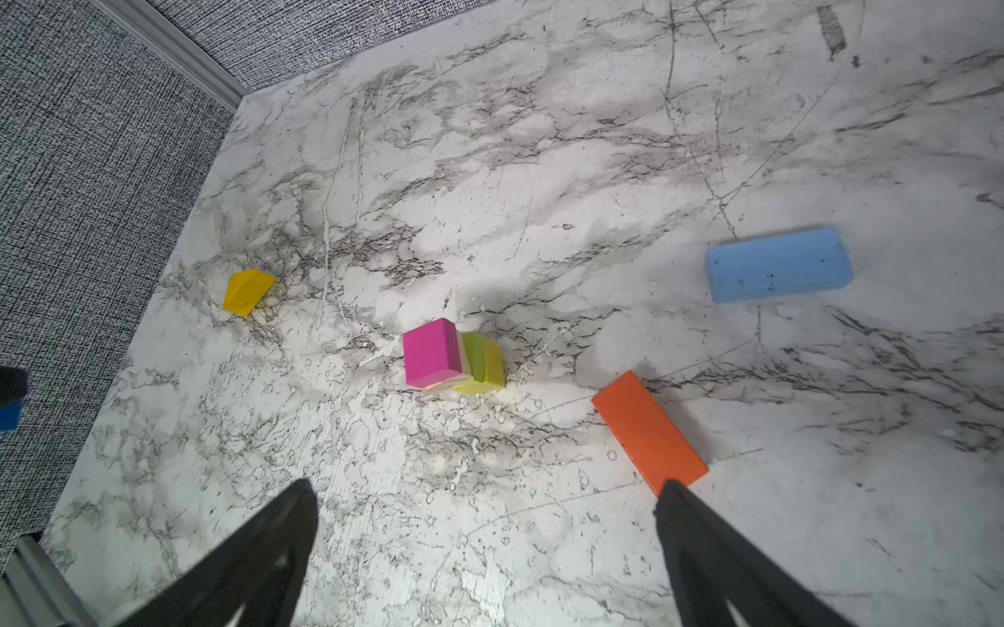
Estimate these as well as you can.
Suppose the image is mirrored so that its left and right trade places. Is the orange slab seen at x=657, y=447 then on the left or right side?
Left.
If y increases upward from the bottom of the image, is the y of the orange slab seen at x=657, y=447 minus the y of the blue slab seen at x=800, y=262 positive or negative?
Negative.
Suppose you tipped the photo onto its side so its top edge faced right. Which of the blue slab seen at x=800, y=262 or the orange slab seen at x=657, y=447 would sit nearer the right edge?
The blue slab.
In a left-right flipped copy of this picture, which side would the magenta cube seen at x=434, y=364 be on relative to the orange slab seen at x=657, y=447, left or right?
Right.
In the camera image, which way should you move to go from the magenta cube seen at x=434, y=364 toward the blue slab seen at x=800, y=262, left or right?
Right.
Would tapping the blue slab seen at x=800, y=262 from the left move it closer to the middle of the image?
No.
